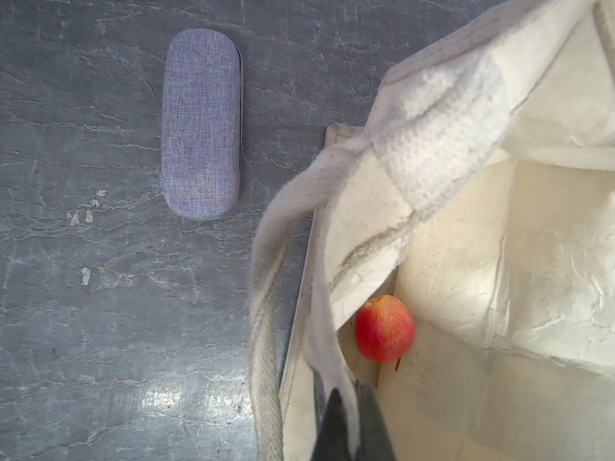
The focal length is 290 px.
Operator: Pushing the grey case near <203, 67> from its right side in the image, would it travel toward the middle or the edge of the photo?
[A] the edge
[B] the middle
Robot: A
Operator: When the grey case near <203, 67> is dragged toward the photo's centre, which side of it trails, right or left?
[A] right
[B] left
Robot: B
